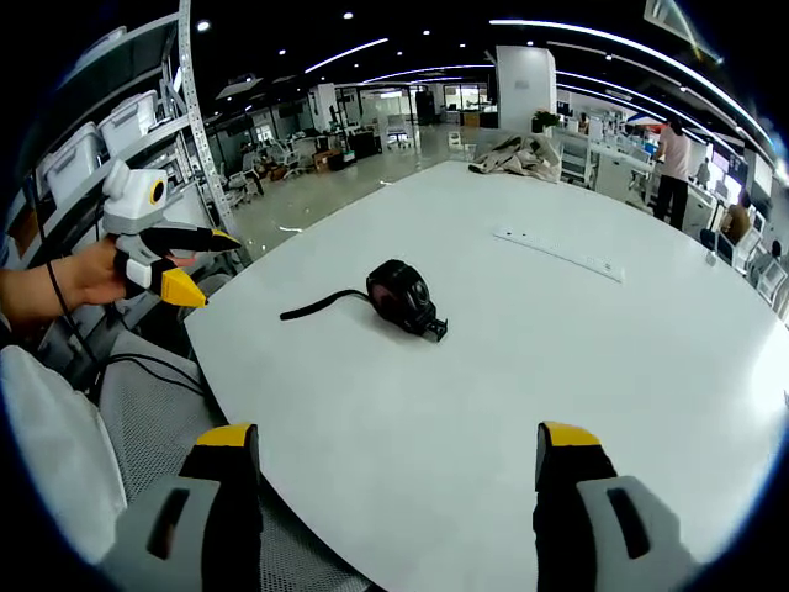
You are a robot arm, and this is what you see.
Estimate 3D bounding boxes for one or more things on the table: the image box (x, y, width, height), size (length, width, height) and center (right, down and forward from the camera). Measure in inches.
- black tape measure: [280, 259, 168, 83], [8.9, 2.1, 3.3], [-1.8, 0.4, 13.6] in

